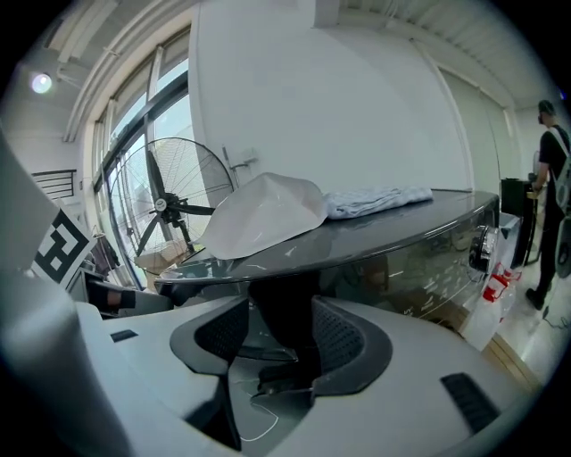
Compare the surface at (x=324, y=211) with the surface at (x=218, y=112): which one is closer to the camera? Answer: the surface at (x=324, y=211)
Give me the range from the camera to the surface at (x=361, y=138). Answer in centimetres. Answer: approximately 67.0 cm
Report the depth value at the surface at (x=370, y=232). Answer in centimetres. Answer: approximately 11.2 cm
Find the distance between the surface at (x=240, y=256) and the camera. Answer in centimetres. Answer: approximately 14.2 cm
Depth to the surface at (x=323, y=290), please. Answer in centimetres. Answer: approximately 9.3 cm
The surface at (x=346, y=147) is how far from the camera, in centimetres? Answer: approximately 69.7 cm
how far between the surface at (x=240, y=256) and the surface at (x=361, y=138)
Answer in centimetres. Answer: approximately 95.3 cm
